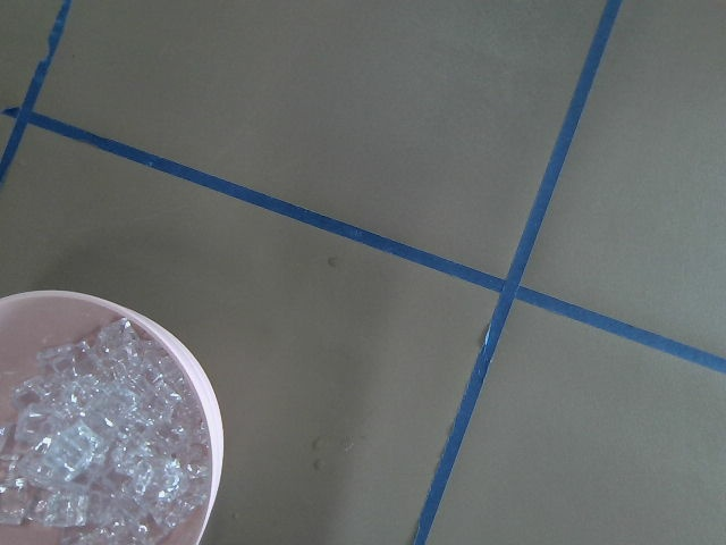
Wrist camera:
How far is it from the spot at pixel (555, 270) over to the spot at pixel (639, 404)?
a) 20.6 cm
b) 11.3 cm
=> b)
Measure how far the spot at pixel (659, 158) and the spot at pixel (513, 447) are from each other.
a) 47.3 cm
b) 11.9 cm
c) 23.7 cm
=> c)
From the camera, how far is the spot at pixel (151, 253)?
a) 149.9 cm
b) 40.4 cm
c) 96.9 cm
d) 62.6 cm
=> b)
